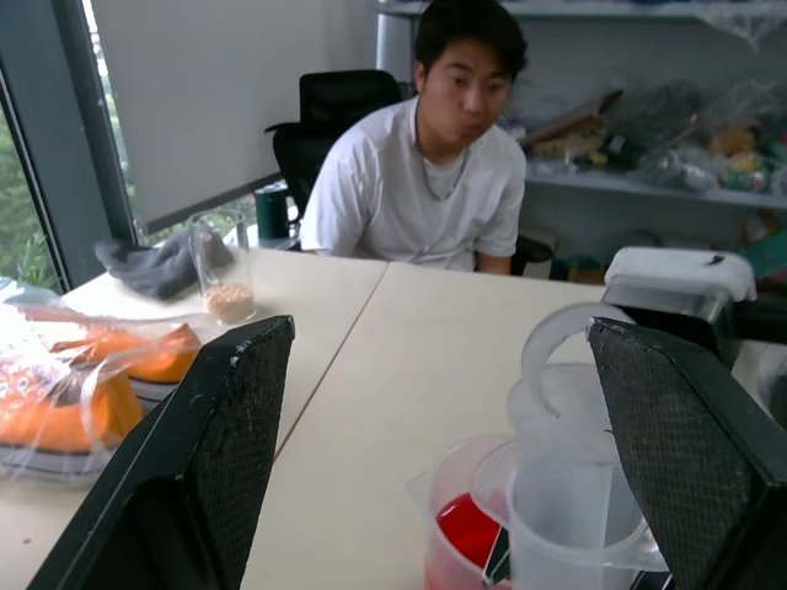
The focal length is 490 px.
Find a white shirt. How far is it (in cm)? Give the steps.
Location: (373, 208)
Edges: (321, 170), (523, 194)
Span in the image = √((523 − 321)² + (194 − 170)²) = 203 px
Physical span ≈ 41.1 cm
Distance from the camera = focal length × physical span / span in the image = 490 × 41.1 / 203 = 99.2 cm
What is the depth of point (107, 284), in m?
0.64
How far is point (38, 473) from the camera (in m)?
0.35
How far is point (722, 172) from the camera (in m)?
1.40
